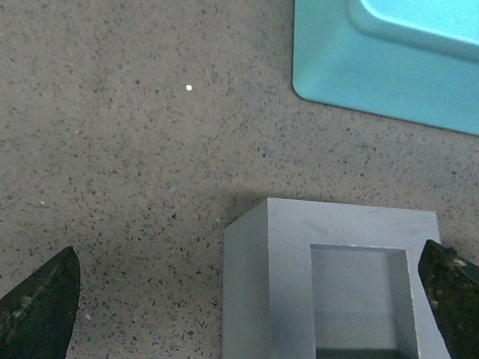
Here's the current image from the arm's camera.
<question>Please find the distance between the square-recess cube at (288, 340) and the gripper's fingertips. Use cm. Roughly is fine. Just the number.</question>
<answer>8</answer>
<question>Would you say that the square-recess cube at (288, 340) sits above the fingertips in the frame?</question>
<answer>no</answer>
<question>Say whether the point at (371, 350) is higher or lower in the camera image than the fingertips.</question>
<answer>lower</answer>
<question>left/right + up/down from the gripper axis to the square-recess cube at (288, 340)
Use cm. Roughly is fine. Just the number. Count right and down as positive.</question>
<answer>[2, 7]</answer>
